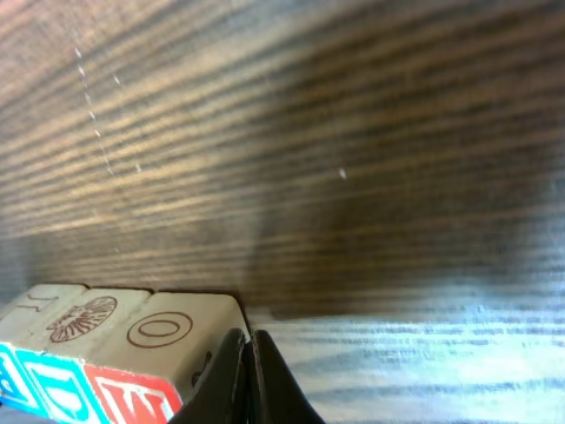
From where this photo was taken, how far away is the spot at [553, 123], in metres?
around 0.066 metres
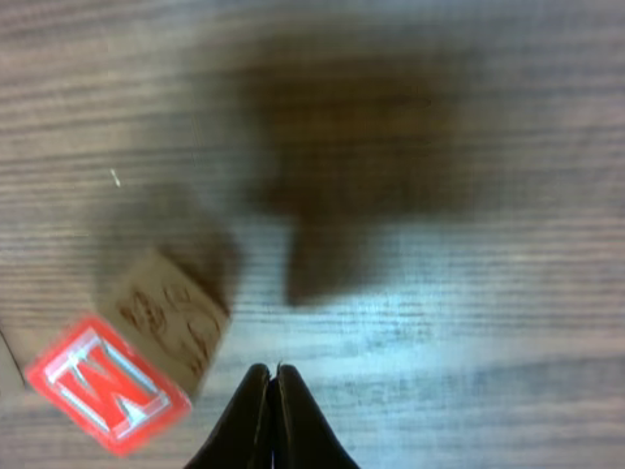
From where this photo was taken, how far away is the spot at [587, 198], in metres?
around 0.094 metres
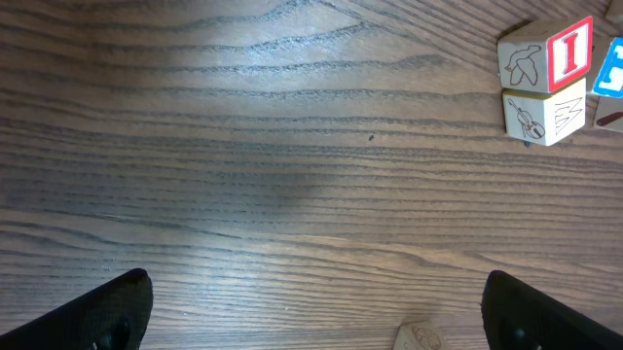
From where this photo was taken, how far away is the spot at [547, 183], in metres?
around 0.244 metres
